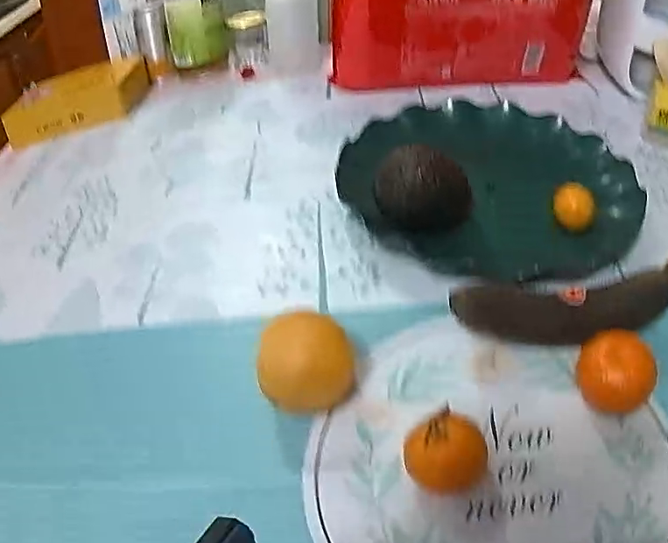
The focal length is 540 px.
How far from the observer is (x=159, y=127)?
56.5cm

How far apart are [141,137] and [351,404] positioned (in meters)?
0.41

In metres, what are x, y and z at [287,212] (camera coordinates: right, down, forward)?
(-0.037, -0.046, 0.416)

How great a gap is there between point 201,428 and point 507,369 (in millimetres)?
176

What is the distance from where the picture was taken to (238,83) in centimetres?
62.7

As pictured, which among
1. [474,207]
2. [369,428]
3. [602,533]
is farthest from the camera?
[474,207]

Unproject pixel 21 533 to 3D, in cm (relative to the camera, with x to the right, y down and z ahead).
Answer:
(-19.0, 13.2, 24.5)

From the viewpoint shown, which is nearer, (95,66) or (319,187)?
(319,187)

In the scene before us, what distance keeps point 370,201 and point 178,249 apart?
148 millimetres

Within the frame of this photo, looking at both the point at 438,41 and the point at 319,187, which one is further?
the point at 438,41

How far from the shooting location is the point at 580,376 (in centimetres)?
25.7

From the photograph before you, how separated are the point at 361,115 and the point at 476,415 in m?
0.35

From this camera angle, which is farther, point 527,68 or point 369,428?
point 527,68

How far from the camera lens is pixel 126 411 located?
29.7 cm

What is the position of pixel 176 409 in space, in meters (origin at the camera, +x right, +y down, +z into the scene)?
(-0.093, 0.074, 0.294)

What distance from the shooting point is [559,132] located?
0.45 meters

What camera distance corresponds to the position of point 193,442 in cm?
27.7

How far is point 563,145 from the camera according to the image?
1.446ft

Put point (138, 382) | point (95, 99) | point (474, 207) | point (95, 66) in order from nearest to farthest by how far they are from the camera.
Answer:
1. point (138, 382)
2. point (474, 207)
3. point (95, 99)
4. point (95, 66)

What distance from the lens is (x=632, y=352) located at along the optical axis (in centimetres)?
24.6

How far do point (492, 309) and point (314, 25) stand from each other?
18.59 inches

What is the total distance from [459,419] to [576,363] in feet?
0.26

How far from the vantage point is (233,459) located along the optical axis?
26.7 centimetres
